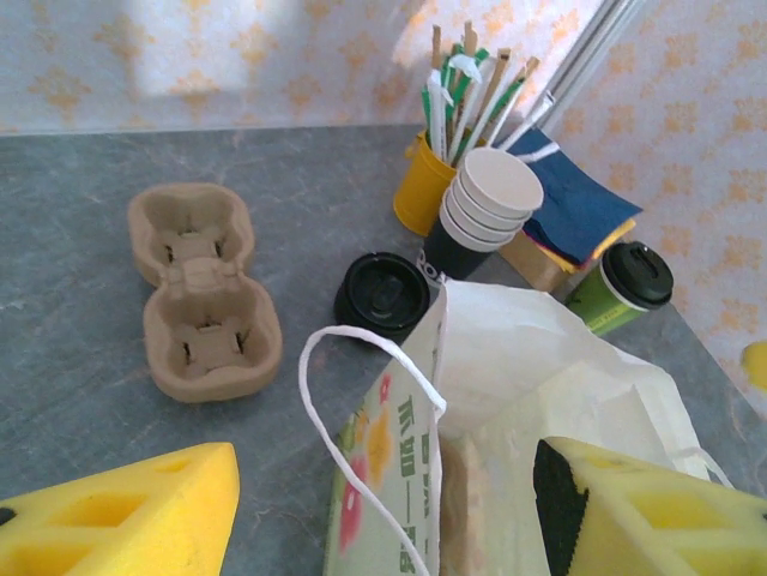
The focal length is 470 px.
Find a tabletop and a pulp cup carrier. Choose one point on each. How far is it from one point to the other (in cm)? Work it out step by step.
Tabletop: at (72, 216), depth ≈ 48.0 cm
Pulp cup carrier: at (198, 288), depth ≈ 40.6 cm
Gap in the image plane ≈ 17.5 cm
Depth gap = 48.0 - 40.6 = 7.4 cm
Distance = √(gap in the image plane² + depth gap²) = √(17.5² + 7.4²) = 19.0 cm
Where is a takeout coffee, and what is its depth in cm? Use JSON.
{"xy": [609, 292], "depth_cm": 53.4}
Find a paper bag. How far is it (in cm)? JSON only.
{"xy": [527, 372], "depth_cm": 31.1}
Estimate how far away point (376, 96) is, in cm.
71.8
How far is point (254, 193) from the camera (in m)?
0.572
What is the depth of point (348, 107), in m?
0.710
